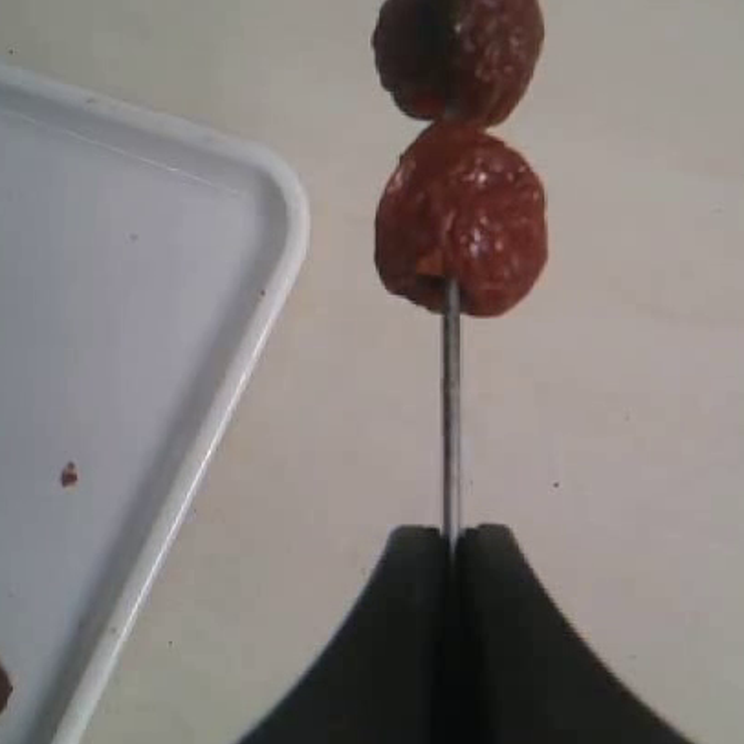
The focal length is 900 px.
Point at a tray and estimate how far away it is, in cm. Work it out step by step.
Position in the image: (134, 306)
Edges: (84, 90), (84, 733)
Size in pixels = 733 - 90 = 643 px
Actual size ≈ 19.9 cm
Depth = focal length × actual size / size in pixels = 900 × 19.9 / 643 = 27.9 cm
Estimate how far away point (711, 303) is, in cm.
24.0
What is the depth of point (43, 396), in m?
0.282
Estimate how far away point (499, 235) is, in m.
0.111
